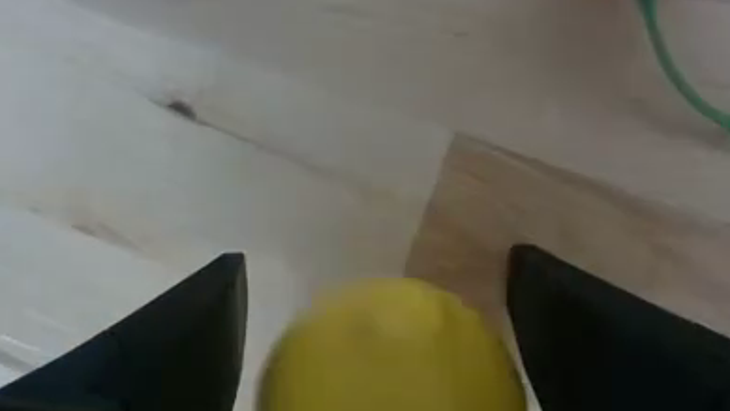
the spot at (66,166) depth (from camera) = 11.9 cm
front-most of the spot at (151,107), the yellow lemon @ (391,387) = the yellow lemon @ (391,387)
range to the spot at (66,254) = 12.7 cm
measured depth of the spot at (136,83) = 10.9 cm
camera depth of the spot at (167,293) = 8.6 cm
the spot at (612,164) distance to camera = 10.1 cm
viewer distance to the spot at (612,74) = 9.6 cm
